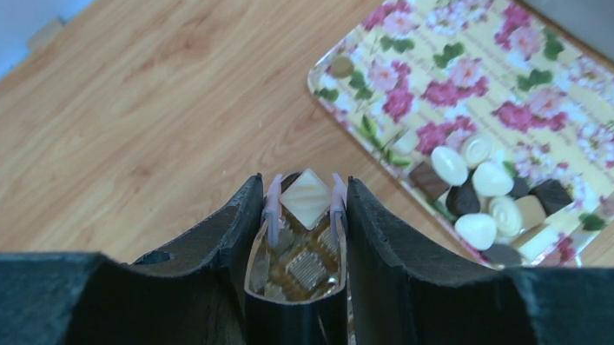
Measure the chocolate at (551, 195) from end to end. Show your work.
Actual size ≈ 2.5 cm
Opposite edges: (541, 203), (563, 187)
Size in the image = √((563 − 541)² + (203 − 187)²) = 27 px
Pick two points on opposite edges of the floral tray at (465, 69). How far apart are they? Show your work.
Actual size ≈ 29.7 cm
Opposite edges: (372, 12), (610, 220)
Size in the image = √((610 − 372)² + (220 − 12)²) = 316 px
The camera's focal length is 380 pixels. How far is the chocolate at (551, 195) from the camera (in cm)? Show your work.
Depth = focal length × actual size ÷ size in the image = 380 × 2.5 ÷ 27 = 35.2 cm
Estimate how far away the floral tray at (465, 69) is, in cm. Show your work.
Depth = focal length × actual size ÷ size in the image = 380 × 29.7 ÷ 316 = 35.7 cm
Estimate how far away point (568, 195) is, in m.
0.329
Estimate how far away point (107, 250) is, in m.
0.405
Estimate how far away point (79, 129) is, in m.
0.449
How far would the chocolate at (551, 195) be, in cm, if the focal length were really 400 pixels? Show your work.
Depth = focal length × actual size ÷ size in the image = 400 × 2.5 ÷ 27 = 37.0 cm
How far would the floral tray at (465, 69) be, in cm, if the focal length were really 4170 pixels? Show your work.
Depth = focal length × actual size ÷ size in the image = 4170 × 29.7 ÷ 316 = 391.9 cm
